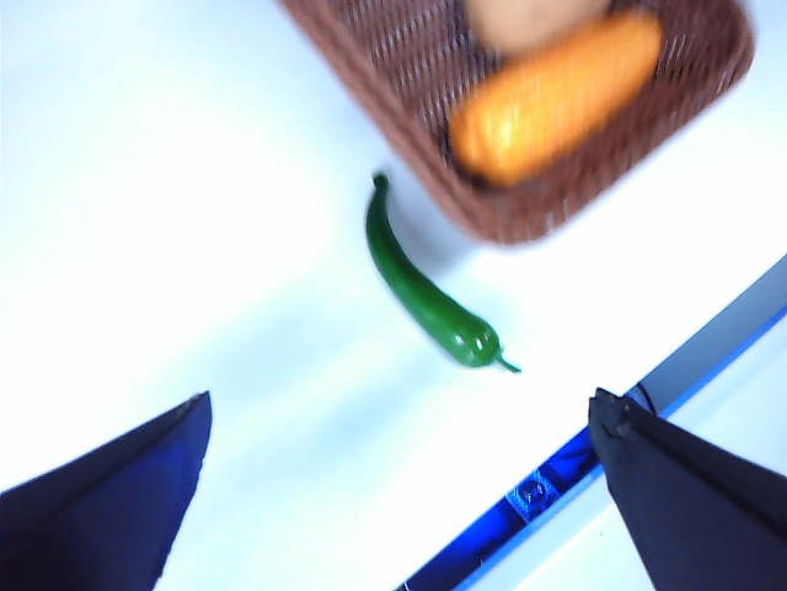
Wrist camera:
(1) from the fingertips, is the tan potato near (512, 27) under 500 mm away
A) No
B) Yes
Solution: B
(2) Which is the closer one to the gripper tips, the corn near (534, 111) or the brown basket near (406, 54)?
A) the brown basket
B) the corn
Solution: B
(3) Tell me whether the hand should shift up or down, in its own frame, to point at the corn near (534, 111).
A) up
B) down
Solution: A
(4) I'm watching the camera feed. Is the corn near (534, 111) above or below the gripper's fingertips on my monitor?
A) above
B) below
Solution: A
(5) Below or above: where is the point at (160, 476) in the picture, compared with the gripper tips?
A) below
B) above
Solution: A
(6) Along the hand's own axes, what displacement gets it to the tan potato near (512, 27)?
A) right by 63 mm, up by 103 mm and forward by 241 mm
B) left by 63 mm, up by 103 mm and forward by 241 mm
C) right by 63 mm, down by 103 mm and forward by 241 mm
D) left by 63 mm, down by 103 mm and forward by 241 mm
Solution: A
